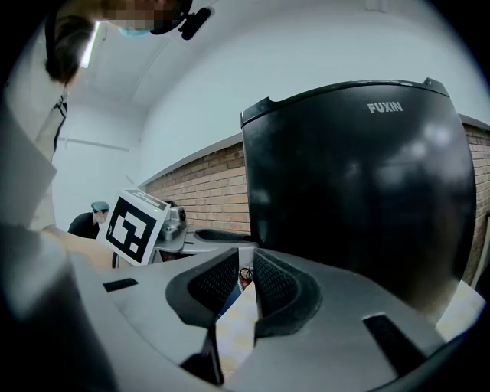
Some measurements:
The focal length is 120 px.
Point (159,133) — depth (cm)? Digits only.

118.6

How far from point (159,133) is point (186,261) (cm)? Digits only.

172.6

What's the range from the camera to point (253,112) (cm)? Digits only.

16.6

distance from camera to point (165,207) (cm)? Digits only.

14.7

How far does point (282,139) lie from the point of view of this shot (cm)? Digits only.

14.4

